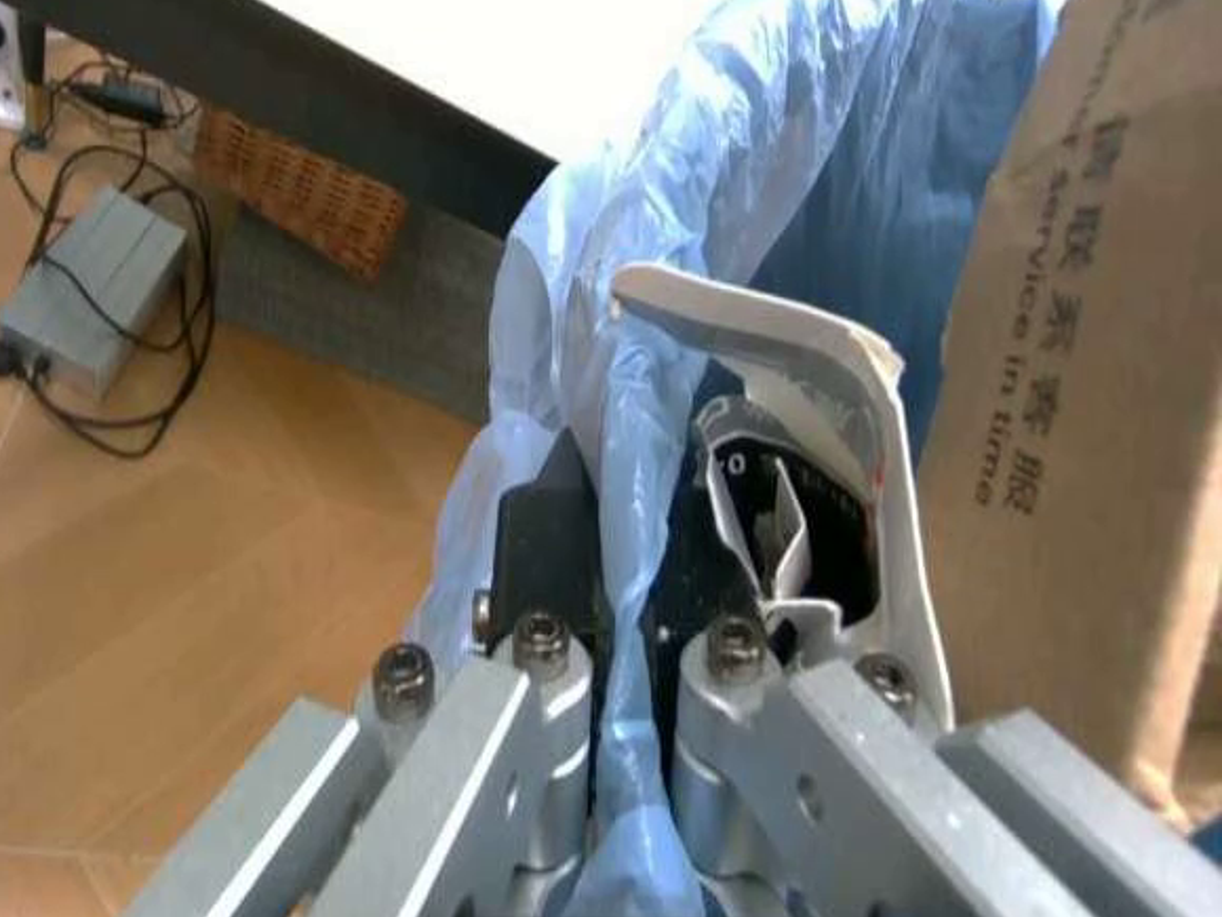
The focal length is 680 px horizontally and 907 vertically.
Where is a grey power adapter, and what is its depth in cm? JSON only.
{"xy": [119, 245], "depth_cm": 98.2}
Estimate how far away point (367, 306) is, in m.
1.075
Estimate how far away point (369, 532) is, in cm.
102.6
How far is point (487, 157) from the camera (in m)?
0.234
